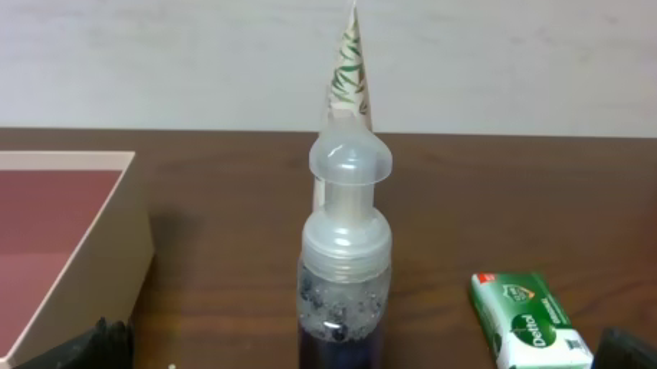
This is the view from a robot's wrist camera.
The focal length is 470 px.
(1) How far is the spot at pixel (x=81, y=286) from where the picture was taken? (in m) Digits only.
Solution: 0.251
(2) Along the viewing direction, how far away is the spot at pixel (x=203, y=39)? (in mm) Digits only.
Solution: 554
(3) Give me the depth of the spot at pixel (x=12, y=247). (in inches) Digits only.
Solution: 14.9
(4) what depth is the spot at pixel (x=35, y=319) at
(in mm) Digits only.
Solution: 208
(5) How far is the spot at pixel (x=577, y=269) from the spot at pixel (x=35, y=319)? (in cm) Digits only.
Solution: 38.3
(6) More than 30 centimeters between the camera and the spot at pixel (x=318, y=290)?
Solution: no
